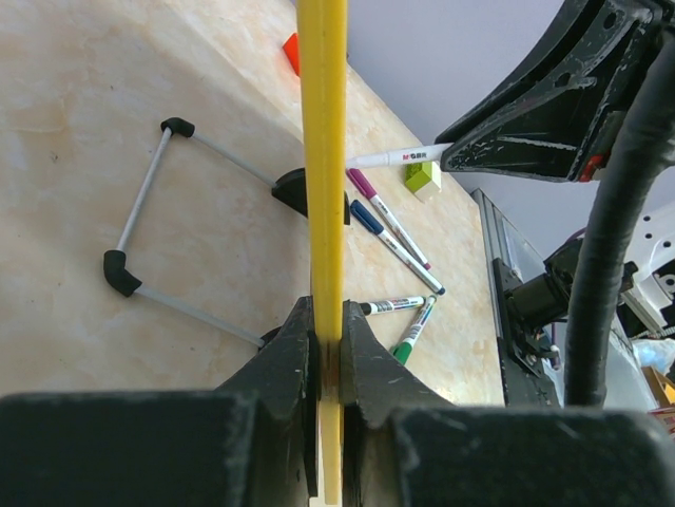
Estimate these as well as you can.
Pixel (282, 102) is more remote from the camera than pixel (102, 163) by 8 inches.
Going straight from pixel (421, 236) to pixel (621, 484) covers 21 inches.
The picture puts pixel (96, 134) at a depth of 11 inches.
